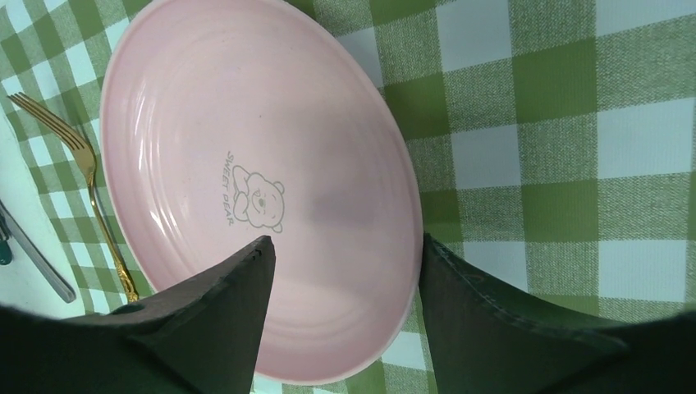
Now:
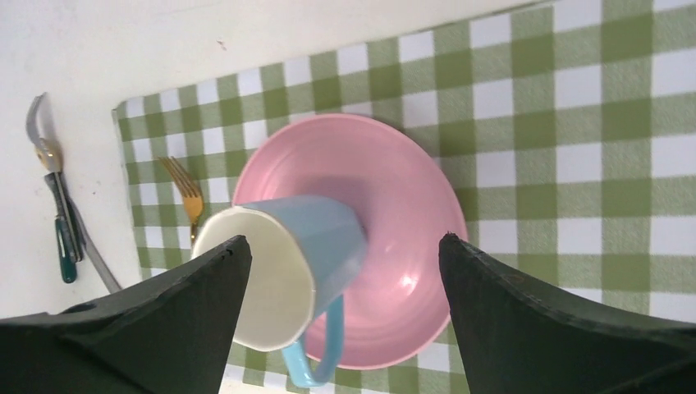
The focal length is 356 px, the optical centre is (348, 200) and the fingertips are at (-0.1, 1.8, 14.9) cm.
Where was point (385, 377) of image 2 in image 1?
[343, 388]
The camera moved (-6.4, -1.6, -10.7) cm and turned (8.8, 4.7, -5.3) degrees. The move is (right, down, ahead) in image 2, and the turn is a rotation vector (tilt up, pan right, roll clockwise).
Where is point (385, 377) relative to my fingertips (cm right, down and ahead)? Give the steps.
In image 1: (343, 388)
Lens distortion: small
Corrected for the turn = (343, 388) rotated by (-8.8, -4.7, 5.3) degrees = (290, 463)
Disparity in x = 290 - 385 = -95 px
Pixels from centre = 290 - 348 = -58 px
Depth = (focal length × move right - pixels from centre × move ahead) / disparity = (356 × (-6.4) - (-58) × (-10.7)) / (-95) = (-2278.4 - 620.6) / (-95) = -2899 / (-95) = 30.5 cm
Right of the camera = (x - centre x) × depth / focal length = (385 - 348) × 30.5 / 356 = 3.2 cm
Down from the camera = (y - centre y) × depth / focal length = (377 - 200) × 30.5 / 356 = 15.2 cm
Offset = (right, down, depth) - fingertips = (3.2, 15.2, 30.5) - (-0.1, 1.8, 14.9) = (3.3, 13.4, 15.6) cm
Between the fingers? no
